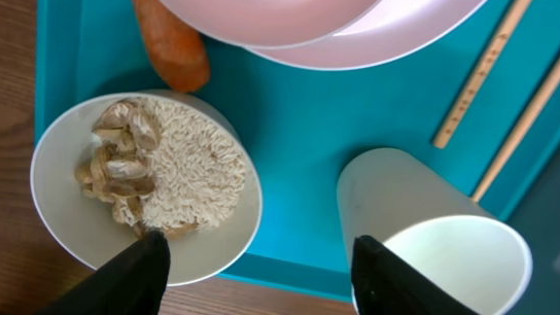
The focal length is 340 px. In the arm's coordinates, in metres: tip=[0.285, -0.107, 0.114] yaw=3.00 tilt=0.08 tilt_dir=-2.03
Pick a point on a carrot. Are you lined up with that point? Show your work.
Carrot: at (172, 40)
Going straight down, the gripper lands at: (255, 114)
Offset right in the picture ~ -0.039 m
Offset up in the picture ~ 0.048 m
Picture right, in the arm's axes = (cos(yaw), sin(yaw)) = (cos(3.00), sin(3.00)) = (-0.990, 0.141)
Picture up, in the arm's axes = (-sin(yaw), cos(yaw)) = (-0.141, -0.990)
Move = offset right * picture right + offset up * picture up = -0.039 * (-0.990, 0.141) + 0.048 * (-0.141, -0.990) = (0.032, -0.053) m
Goal = tip + move = (0.285, -0.107) + (0.032, -0.053) = (0.317, -0.160) m
Length of the move = sqrt(0.032**2 + (-0.053)**2) = 0.062 m
Lined up (within 0.02 m)? 0.062 >= 0.02, so no
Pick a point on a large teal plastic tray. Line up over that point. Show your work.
Large teal plastic tray: at (309, 117)
Going straight down, the gripper lands at: (255, 114)
Offset right in the picture ~ 0.034 m
Offset up in the picture ~ -0.001 m
Picture right, in the arm's axes = (cos(yaw), sin(yaw)) = (cos(3.00), sin(3.00)) = (-0.990, 0.141)
Picture up, in the arm's axes = (-sin(yaw), cos(yaw)) = (-0.141, -0.990)
Move = offset right * picture right + offset up * picture up = 0.034 * (-0.990, 0.141) + (-0.001) * (-0.141, -0.990) = (-0.034, 0.006) m
Goal = tip + move = (0.285, -0.107) + (-0.034, 0.006) = (0.251, -0.101) m
Length of the move = sqrt((-0.034)**2 + 0.006**2) = 0.035 m
Lined up before moving (within 0.02 m)? 0.035 >= 0.02, so no
